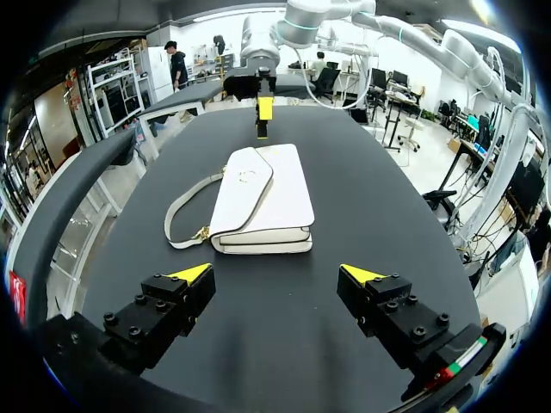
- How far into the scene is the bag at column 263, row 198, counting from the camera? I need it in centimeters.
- The bag at column 263, row 198 sits about 25.3 centimeters away.
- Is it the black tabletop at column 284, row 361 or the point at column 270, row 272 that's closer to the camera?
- The nearer one is the black tabletop at column 284, row 361.
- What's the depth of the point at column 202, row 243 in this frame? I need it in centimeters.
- The camera is 26.9 centimeters from the point at column 202, row 243.
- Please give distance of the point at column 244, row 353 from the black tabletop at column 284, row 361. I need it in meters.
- About 0.047 meters, straight-line.
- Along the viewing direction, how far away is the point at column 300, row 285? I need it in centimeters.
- It's about 22.0 centimeters away.
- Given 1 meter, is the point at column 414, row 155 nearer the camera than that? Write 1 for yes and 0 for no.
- 0
